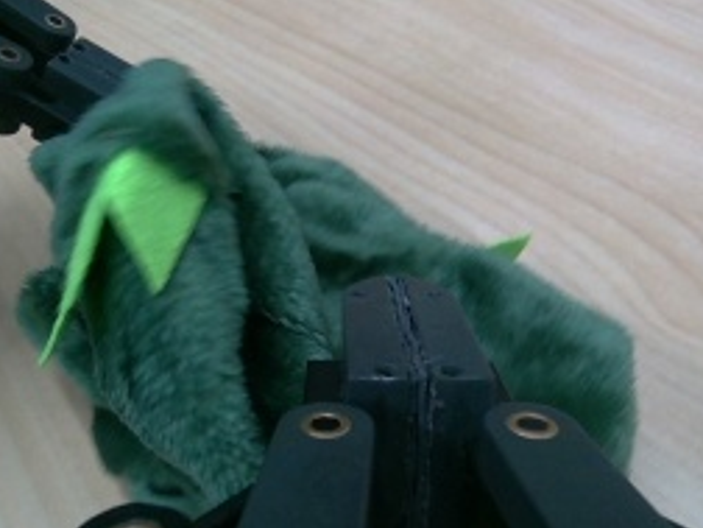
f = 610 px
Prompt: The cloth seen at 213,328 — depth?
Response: 10.3 centimetres.

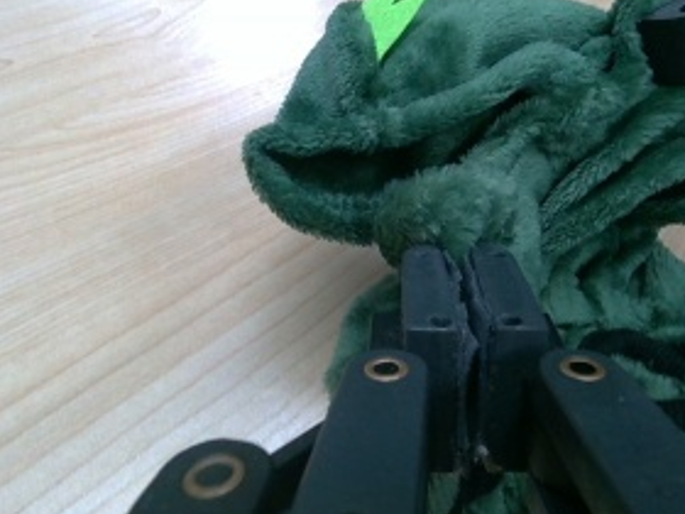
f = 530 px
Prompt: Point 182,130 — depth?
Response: 24.3 centimetres.

